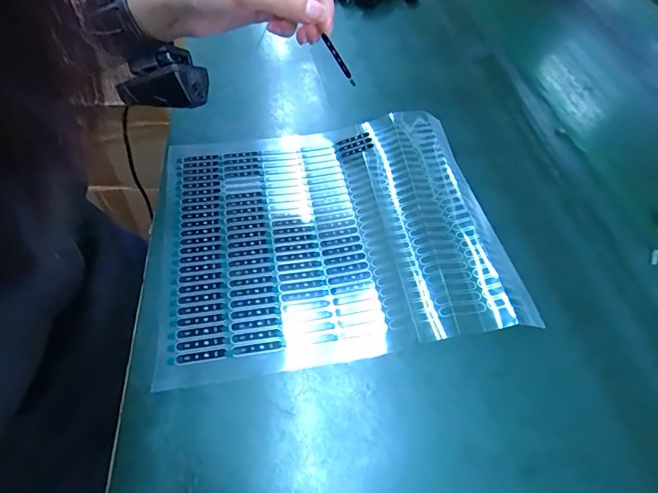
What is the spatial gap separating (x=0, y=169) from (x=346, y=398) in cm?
34.5

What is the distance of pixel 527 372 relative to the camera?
0.929ft

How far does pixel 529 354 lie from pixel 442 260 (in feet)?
0.28

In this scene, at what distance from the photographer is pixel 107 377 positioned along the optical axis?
30.5cm

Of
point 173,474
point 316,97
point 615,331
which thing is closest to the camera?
point 173,474

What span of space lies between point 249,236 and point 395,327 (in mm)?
137

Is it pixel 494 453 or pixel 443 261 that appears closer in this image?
pixel 494 453

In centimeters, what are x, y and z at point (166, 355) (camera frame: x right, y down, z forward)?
(-10.7, 7.2, 28.2)

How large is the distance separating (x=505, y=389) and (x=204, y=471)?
19.1 centimetres

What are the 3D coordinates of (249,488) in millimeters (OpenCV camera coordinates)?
(-45, 137, 242)

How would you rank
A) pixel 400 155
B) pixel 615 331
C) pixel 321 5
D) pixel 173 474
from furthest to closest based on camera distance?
pixel 400 155, pixel 615 331, pixel 321 5, pixel 173 474

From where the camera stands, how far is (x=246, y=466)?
0.25 meters

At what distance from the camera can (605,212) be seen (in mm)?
381

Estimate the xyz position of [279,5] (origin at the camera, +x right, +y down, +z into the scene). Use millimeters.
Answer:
(-31, -149, 265)

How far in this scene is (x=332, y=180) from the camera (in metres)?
0.39

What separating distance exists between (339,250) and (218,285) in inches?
3.83

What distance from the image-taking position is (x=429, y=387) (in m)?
0.28

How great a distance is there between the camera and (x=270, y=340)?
29.5 centimetres

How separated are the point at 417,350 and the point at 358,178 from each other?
17.3 cm

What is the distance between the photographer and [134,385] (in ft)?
0.89

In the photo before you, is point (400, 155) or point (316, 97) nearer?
point (400, 155)

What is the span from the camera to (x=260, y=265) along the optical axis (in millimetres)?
331
